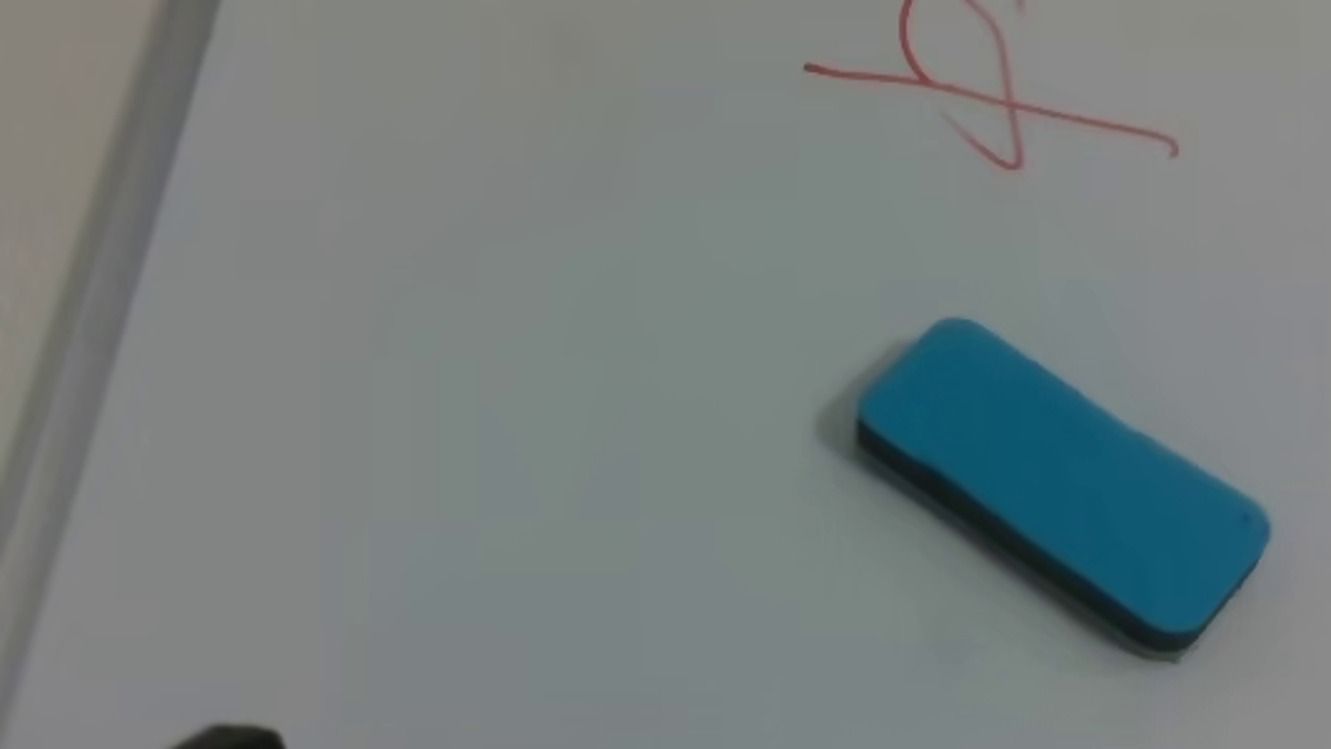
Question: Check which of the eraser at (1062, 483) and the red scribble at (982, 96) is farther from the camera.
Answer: the red scribble

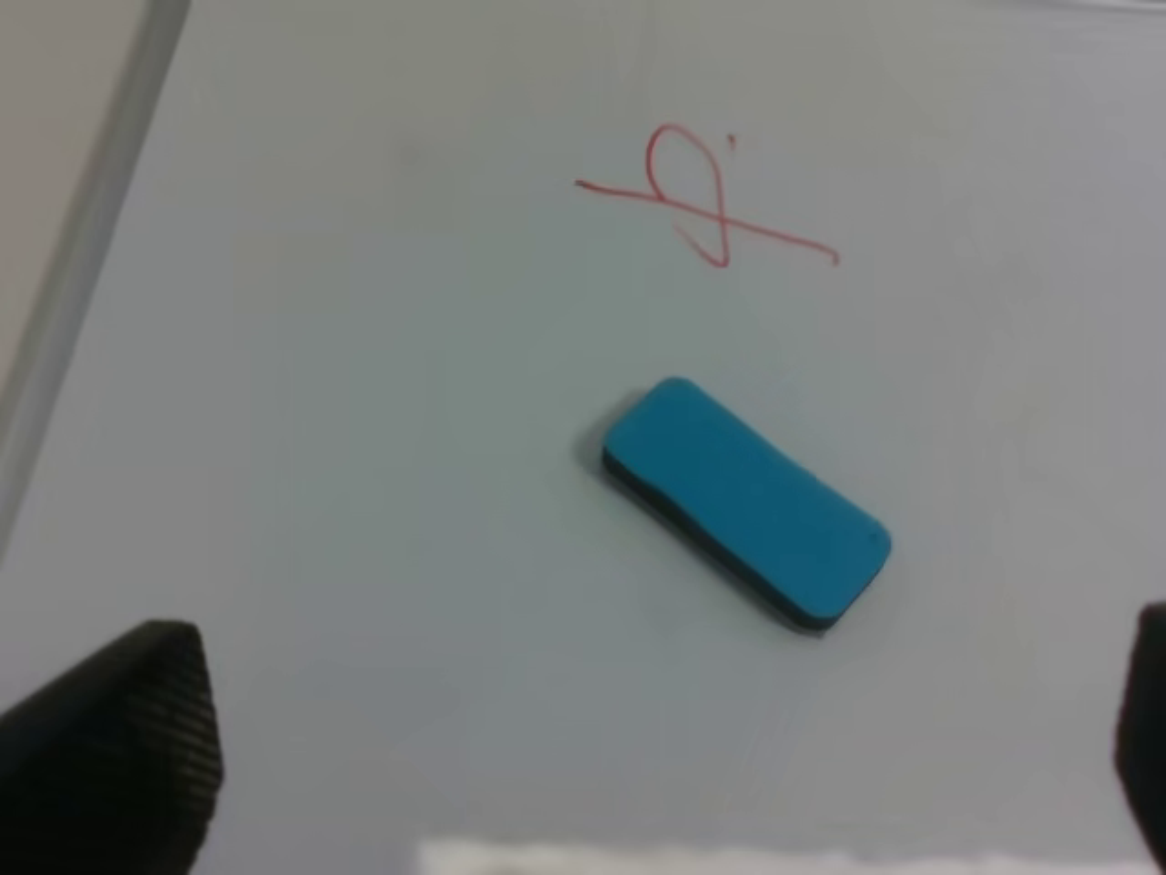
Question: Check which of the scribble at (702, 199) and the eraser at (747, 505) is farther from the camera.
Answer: the scribble

